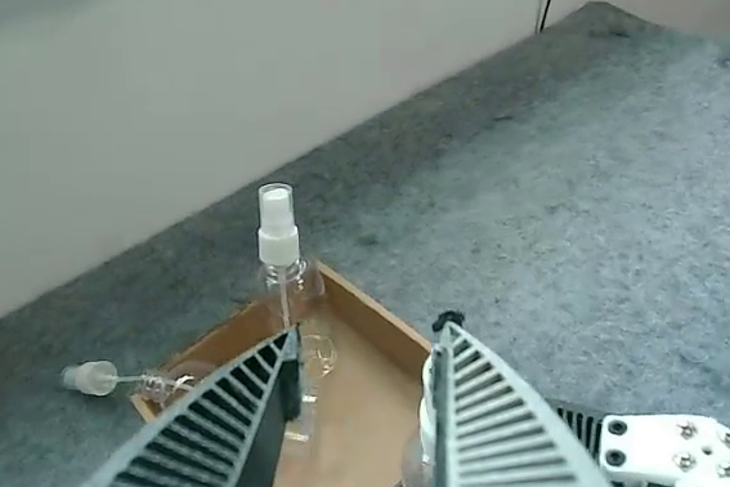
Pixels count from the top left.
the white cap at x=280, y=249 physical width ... 0.02 metres
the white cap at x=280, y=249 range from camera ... 0.32 metres
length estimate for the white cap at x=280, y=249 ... 0.05 metres
